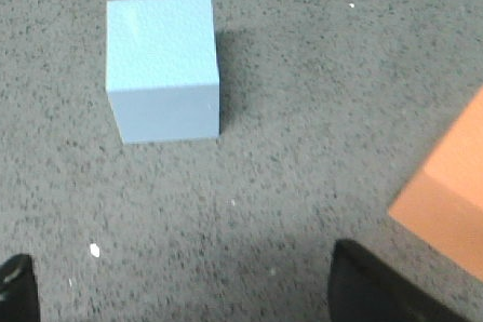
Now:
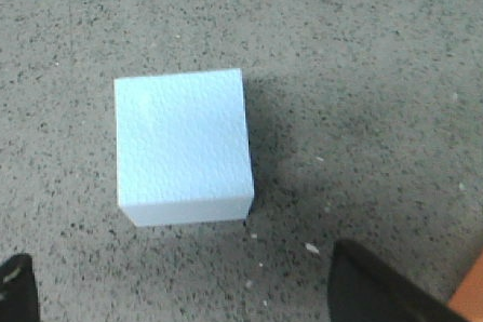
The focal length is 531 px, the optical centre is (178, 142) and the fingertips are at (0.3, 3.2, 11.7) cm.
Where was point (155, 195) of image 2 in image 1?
[136, 82]
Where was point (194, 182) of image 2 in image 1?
[169, 73]
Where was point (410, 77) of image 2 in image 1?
[358, 29]
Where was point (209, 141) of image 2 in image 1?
[182, 44]
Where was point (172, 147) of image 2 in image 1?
[152, 48]
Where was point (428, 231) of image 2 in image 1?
[375, 146]
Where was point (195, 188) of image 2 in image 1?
[169, 77]
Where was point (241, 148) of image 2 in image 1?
[209, 49]
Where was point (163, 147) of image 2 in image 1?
[145, 48]
